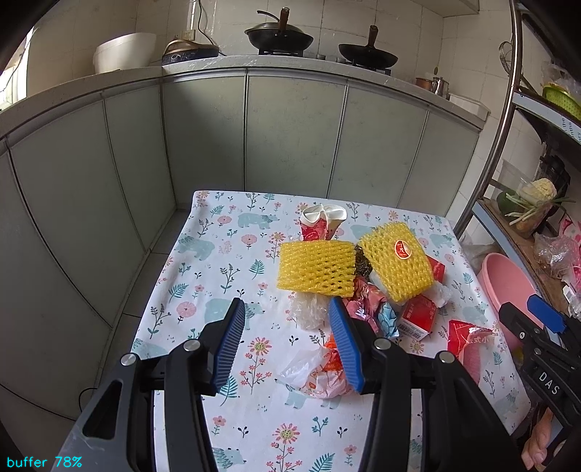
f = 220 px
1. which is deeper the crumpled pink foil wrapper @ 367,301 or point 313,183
point 313,183
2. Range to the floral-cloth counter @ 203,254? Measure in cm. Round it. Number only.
29
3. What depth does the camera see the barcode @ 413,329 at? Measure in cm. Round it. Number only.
21
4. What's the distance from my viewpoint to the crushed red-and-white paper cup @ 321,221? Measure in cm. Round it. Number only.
25
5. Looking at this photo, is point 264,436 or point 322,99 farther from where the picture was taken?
point 322,99
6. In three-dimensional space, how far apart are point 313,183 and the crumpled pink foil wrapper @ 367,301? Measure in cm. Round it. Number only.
88
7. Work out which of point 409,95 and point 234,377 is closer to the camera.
point 234,377
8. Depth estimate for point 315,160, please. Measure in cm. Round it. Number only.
93
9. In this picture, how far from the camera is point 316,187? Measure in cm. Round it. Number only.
102
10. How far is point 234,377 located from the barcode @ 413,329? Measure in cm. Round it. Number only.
20
